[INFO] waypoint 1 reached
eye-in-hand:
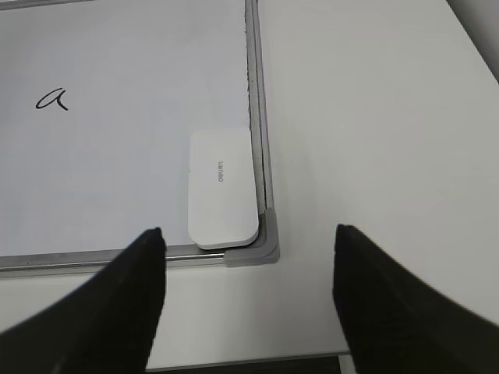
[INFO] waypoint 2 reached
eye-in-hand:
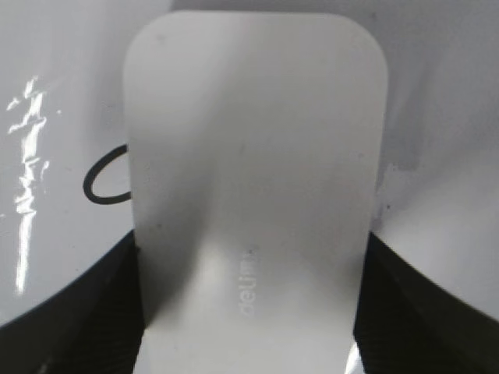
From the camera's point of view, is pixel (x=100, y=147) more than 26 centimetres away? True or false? False.
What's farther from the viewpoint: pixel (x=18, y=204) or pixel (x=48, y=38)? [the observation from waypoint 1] pixel (x=48, y=38)
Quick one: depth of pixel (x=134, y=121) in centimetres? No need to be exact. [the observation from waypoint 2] 9
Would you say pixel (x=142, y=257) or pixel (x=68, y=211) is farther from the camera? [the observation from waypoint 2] pixel (x=68, y=211)
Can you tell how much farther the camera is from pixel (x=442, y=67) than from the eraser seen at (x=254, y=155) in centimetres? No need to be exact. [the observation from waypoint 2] 4
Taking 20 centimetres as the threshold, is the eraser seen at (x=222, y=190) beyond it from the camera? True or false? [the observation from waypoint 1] True.
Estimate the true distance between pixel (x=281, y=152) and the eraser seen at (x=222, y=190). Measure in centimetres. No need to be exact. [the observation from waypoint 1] 9
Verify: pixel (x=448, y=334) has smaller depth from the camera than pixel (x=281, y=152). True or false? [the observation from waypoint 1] True.
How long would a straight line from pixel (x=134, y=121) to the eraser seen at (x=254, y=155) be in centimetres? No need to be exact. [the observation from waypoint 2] 3
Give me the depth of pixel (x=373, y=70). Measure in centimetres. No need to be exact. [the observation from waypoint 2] 9
